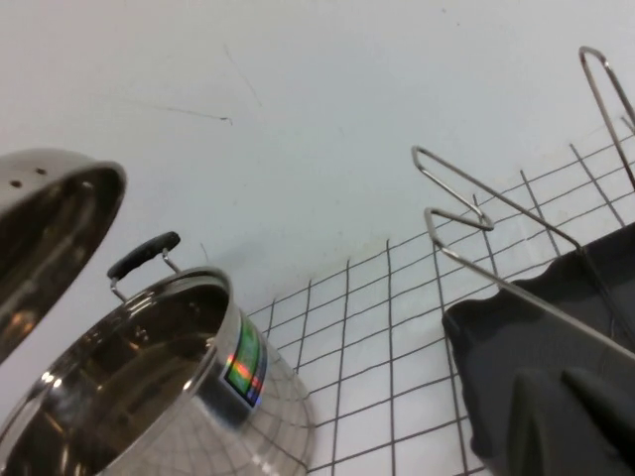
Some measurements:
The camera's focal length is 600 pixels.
Depth to the point at <321, 364>, please. Measure in centimetres.
53.0 cm
How much more distant than the point at <463, 402> is the point at <308, 111>? Measure in centimetres.
12.3 cm
Is the point at <530, 20> more distant from the camera than 90 cm? (Y/N)
N
Let me know the depth of the point at <162, 372>. Measure in centimetres.
51.6 cm
How far is the point at <500, 408> from me, looking through this camera? Measure in centimetres.
39.0 cm
Say the depth of the point at <475, 423>. Measure in centimetres.
38.2 cm
Distance, the point at <500, 408> to the point at <321, 364>? Measure in centimetres.
18.0 cm
How far is the point at <530, 20> away from the point at <308, 111>? Measure in centimetres.
19.3 cm
